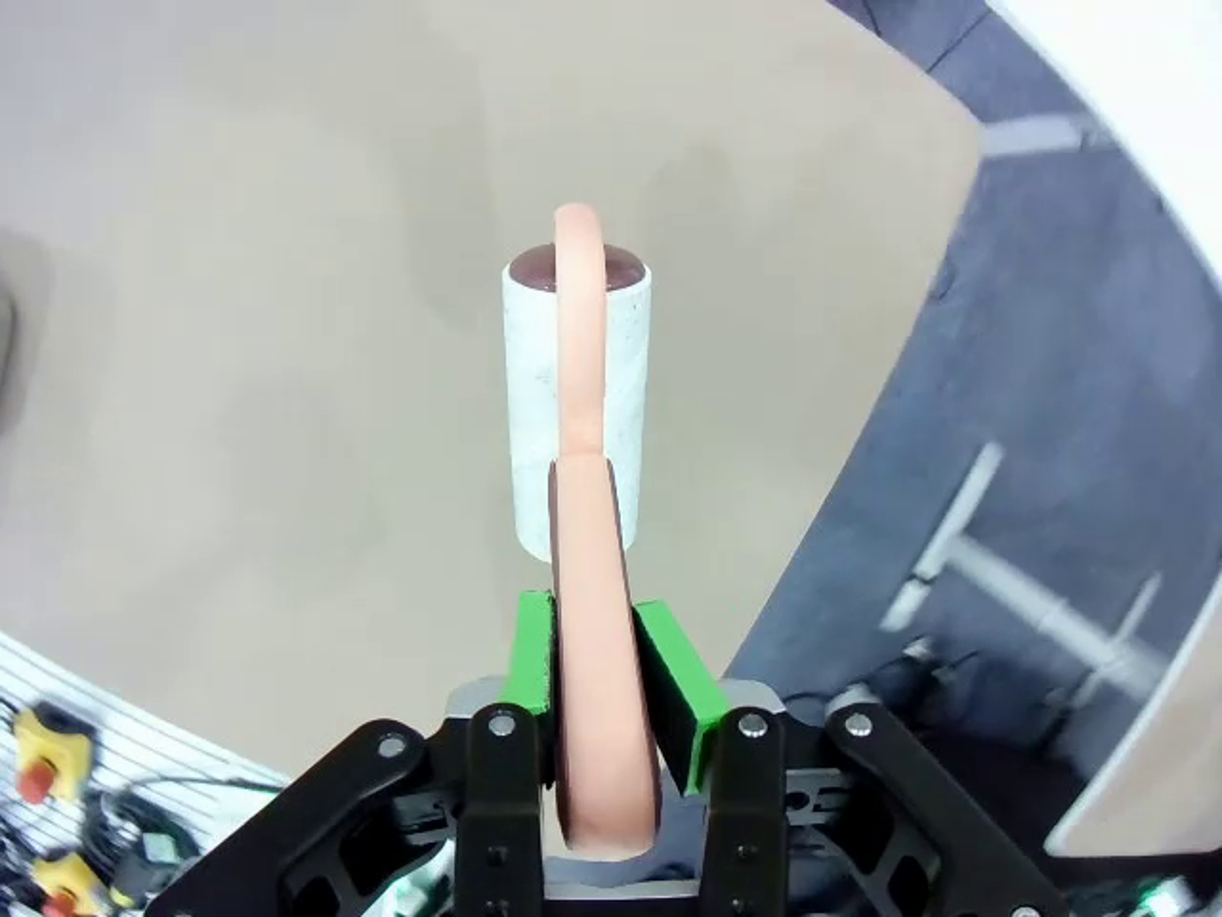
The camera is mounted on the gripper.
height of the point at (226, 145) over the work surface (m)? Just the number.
0.000
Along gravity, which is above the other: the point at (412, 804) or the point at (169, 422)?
point at (412, 804)
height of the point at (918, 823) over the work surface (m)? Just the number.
0.318
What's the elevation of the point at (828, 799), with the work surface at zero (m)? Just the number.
0.299
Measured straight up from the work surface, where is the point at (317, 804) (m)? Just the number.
0.300
